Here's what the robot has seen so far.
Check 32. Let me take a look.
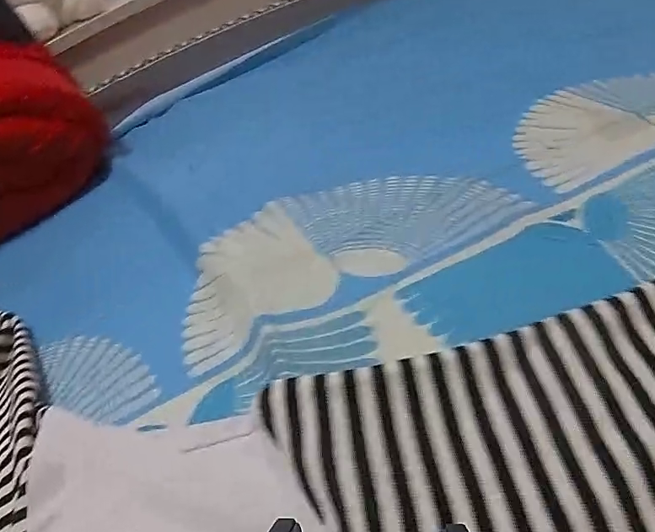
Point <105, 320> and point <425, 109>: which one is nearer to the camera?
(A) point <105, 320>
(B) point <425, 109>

(A) point <105, 320>

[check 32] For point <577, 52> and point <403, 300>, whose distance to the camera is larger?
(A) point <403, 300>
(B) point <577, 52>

(B) point <577, 52>

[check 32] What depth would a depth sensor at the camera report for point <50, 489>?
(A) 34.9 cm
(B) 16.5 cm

(A) 34.9 cm

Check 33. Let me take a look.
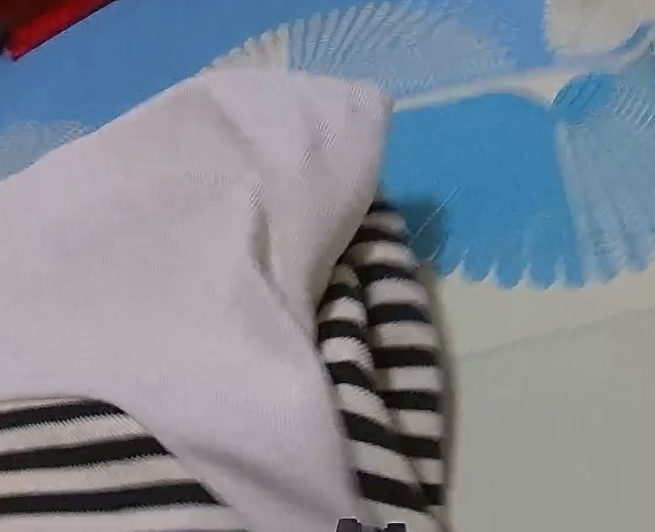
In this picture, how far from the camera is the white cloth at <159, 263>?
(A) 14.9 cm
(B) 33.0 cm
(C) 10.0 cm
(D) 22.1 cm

(D) 22.1 cm

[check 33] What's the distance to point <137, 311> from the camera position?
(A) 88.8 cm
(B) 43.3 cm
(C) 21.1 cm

(C) 21.1 cm

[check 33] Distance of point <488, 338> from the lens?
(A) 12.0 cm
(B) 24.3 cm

(B) 24.3 cm

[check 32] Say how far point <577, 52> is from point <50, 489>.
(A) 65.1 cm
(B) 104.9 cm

(A) 65.1 cm

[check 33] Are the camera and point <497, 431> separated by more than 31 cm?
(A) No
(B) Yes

(A) No

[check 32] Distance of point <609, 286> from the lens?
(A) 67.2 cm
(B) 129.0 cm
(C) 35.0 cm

(C) 35.0 cm

